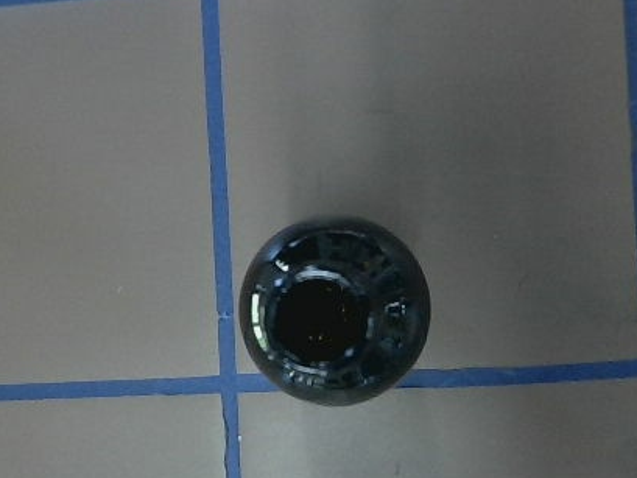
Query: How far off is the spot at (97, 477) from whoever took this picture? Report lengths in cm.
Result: Roughly 41.0 cm.
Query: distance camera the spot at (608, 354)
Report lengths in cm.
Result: Maybe 40.1 cm.
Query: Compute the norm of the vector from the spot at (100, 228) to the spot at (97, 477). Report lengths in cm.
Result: Roughly 14.6 cm.
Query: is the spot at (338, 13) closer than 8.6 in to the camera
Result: No
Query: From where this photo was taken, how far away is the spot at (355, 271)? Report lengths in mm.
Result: It's about 288 mm away.
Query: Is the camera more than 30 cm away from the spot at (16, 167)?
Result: Yes
